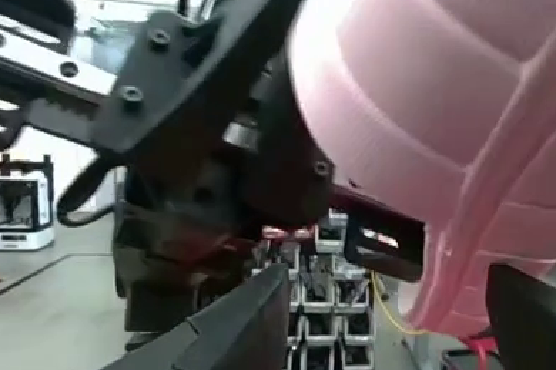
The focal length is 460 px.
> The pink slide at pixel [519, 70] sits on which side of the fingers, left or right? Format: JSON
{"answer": "right"}
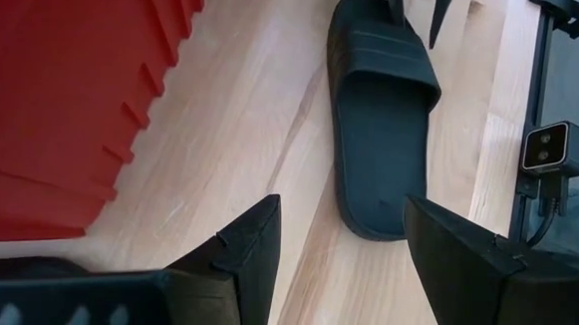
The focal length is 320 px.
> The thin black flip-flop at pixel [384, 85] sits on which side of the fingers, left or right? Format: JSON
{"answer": "right"}
